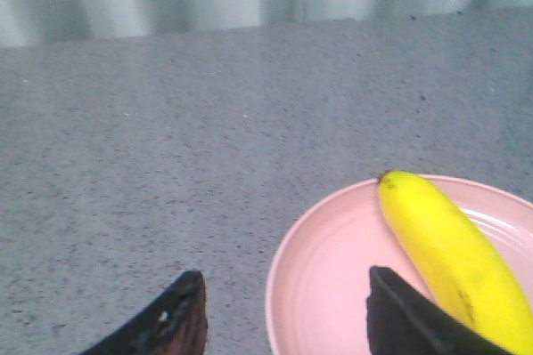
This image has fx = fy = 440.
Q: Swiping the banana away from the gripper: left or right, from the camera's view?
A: right
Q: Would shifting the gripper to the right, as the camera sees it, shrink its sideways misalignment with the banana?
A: yes
